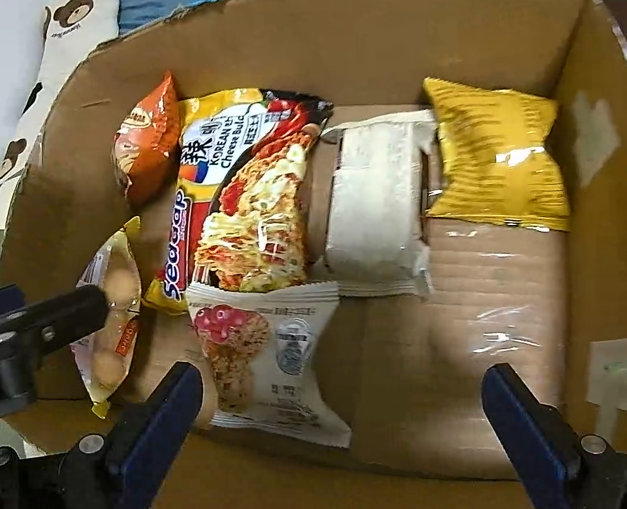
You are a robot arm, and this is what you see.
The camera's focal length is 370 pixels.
If I drew a straight line from the surface at [250, 325] to the surface at [295, 301], how long would it be, in mm?

23 millimetres

Less than 400 millimetres from the camera: is that where the surface at [134, 4] is? Answer yes or no.

no

How far apart, point to point, are the surface at [134, 4] and the surface at [514, 344], in mm?

1282 millimetres

